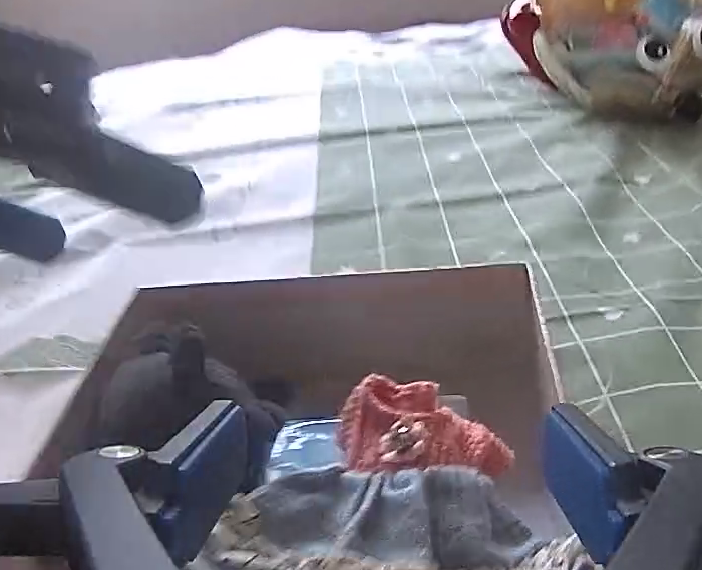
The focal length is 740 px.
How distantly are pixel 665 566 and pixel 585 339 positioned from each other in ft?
1.103

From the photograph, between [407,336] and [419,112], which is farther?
[419,112]

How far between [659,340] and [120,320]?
0.275 m

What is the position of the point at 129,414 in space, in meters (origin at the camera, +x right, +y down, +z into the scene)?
(-0.076, 0.045, 0.246)

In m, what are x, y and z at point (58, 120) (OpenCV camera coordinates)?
(-0.066, -0.036, 0.156)

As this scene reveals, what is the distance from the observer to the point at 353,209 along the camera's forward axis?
1.898 feet

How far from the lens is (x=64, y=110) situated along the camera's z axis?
0.510 ft

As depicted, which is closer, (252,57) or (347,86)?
(347,86)

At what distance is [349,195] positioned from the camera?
1.992 ft

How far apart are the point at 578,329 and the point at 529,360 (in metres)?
0.058

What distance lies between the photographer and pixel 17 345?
17.97 inches

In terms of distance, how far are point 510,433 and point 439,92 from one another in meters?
0.605

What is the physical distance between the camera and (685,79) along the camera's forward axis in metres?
0.651

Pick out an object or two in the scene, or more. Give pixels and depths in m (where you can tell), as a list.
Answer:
- blue-grey knitted garment [382,511]
- black plush toy [171,381]: 0.248 m
- round colourful plush ball [633,30]: 0.675 m
- open cardboard box [332,306]: 0.357 m

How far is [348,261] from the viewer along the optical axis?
0.506 m

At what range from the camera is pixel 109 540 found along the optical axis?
7.3 centimetres

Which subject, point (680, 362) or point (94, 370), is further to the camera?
point (680, 362)

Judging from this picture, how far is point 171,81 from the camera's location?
3.595 feet
